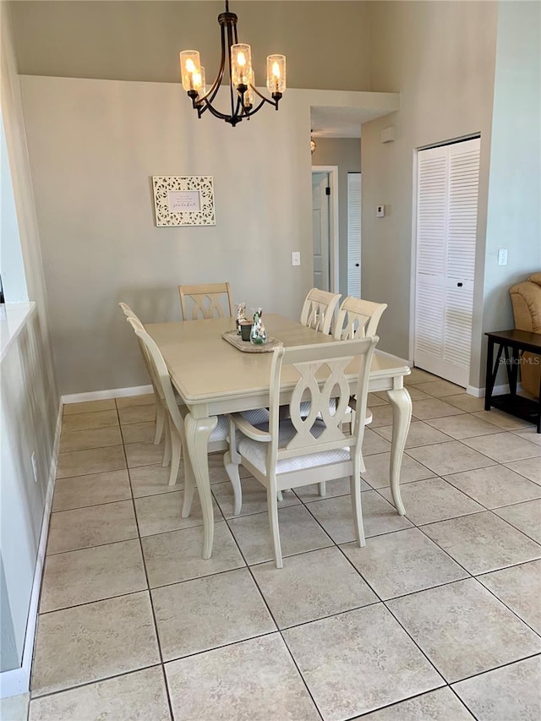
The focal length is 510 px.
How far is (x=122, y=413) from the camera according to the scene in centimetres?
404

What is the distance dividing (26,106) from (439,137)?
3.22 m

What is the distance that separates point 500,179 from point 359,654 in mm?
3380

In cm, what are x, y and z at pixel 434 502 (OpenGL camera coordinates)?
(84, -72, -261)

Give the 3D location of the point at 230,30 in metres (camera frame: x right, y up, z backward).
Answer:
(-0.22, 1.78, -2.76)

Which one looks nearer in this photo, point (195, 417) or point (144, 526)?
point (195, 417)

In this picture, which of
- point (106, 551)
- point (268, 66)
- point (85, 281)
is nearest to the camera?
point (106, 551)

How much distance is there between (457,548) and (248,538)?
3.04 feet

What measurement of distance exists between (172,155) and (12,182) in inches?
62.7

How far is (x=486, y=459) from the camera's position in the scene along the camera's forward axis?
3.07m

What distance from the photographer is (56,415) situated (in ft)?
12.1

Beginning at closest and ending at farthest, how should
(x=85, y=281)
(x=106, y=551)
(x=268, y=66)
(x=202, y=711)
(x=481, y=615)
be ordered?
(x=202, y=711)
(x=481, y=615)
(x=106, y=551)
(x=268, y=66)
(x=85, y=281)

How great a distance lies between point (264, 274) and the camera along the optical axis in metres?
4.59

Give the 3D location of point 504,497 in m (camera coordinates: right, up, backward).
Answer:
(1.20, -0.70, -2.63)

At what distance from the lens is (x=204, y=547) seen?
2.21 meters

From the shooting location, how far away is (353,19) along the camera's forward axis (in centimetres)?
493

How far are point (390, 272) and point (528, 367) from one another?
1.71 metres

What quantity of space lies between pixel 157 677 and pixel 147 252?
332cm

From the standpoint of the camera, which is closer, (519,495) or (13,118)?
(519,495)

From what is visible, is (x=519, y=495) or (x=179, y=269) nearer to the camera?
(x=519, y=495)

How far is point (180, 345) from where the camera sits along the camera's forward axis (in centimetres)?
294

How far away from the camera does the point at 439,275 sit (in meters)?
4.47

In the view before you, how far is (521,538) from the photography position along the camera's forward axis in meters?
2.29
